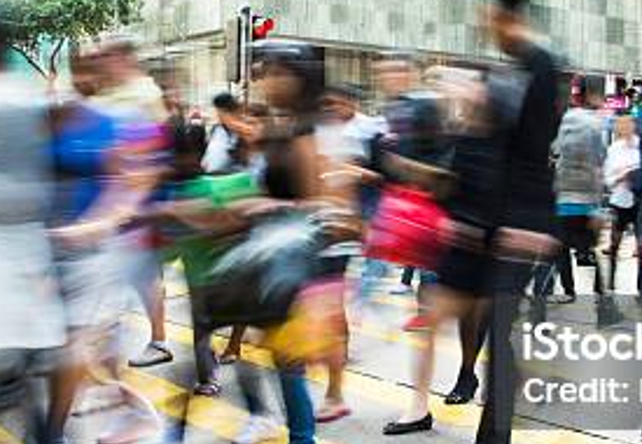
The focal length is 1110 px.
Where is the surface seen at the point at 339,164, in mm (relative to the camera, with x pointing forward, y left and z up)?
(5613, -95, 289)

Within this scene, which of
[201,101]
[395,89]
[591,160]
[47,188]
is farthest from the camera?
[201,101]

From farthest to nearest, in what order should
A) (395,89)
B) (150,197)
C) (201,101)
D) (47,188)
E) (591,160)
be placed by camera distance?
(201,101)
(591,160)
(395,89)
(150,197)
(47,188)

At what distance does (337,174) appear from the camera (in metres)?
5.40

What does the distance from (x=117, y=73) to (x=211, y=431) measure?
1.92 metres

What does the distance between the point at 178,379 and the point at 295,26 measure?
31.9 meters

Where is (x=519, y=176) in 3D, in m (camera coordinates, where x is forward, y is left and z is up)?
(4.39, -0.79, 0.18)

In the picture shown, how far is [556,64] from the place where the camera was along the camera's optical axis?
4.32 meters

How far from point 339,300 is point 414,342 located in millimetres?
2915

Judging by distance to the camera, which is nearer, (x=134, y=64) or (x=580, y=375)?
(x=134, y=64)

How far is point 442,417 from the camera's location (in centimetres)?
605

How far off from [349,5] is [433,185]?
110 feet

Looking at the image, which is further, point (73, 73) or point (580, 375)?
point (580, 375)

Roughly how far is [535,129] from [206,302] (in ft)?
5.01

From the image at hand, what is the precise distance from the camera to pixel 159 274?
24.3ft

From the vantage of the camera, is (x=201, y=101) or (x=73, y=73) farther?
(x=201, y=101)

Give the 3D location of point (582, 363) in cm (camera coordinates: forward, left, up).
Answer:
(749, -177, -96)

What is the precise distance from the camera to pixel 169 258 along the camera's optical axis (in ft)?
17.4

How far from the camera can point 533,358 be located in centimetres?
766

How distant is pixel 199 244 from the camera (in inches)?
186

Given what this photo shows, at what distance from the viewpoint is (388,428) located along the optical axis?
5654 millimetres

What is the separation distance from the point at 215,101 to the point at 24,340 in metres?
4.18

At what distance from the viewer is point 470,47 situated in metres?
40.3
